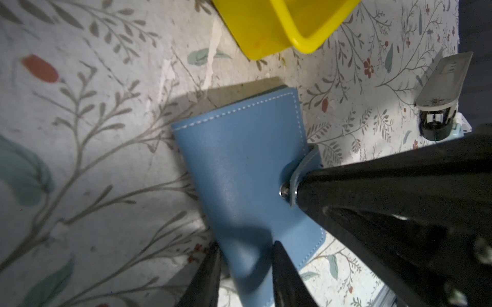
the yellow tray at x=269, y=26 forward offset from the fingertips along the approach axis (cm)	2.2
